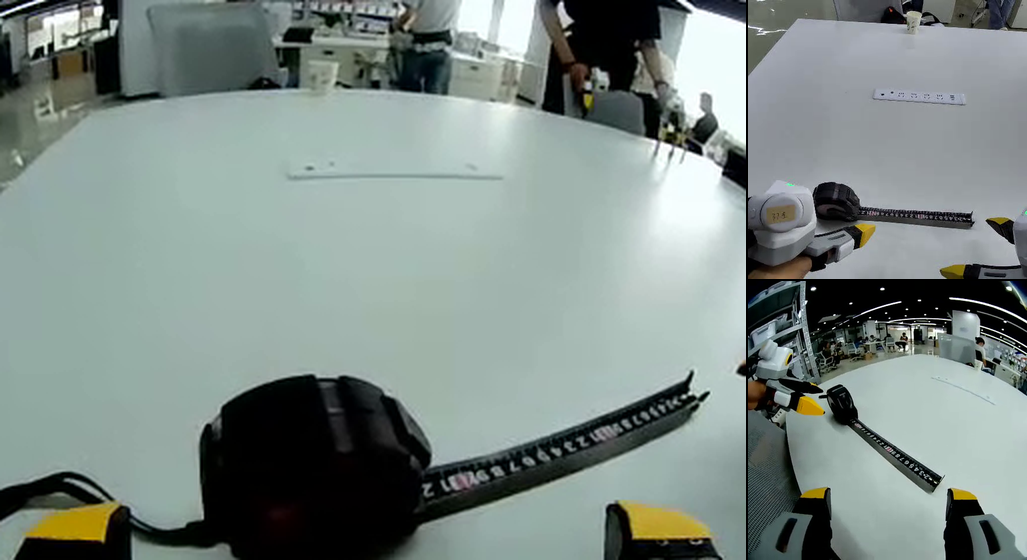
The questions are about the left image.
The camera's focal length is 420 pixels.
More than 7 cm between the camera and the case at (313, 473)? Yes.
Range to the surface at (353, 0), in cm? 502
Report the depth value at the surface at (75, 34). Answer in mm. 3818
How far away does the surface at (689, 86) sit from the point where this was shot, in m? 4.06
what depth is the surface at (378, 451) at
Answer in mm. 123
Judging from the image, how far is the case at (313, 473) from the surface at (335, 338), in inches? 7
